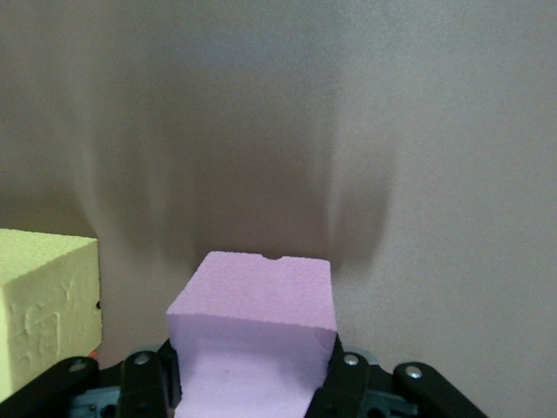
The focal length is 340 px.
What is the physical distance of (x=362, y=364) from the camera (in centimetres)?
11.2

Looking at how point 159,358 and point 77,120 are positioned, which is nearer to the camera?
point 159,358

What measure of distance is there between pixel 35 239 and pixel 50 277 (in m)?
0.034

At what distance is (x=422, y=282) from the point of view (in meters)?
0.170

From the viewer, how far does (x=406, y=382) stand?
10.3cm

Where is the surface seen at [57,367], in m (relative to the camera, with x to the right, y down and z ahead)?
(-0.072, 0.050, 0.108)

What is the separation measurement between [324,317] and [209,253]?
0.073 m

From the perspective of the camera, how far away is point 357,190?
162 millimetres

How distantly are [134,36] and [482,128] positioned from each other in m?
0.165

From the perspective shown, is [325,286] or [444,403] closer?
[444,403]

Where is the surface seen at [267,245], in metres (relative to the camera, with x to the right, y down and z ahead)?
(-0.007, 0.016, 0.172)

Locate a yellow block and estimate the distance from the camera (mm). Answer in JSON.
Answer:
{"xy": [43, 305], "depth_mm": 144}

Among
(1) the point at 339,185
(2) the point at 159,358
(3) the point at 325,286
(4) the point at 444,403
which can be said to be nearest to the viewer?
(4) the point at 444,403

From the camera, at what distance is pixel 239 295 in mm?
128

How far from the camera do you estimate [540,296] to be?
0.167m

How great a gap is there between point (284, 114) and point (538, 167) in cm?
11.9

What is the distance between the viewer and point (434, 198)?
0.526 ft

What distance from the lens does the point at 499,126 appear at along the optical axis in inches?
5.94
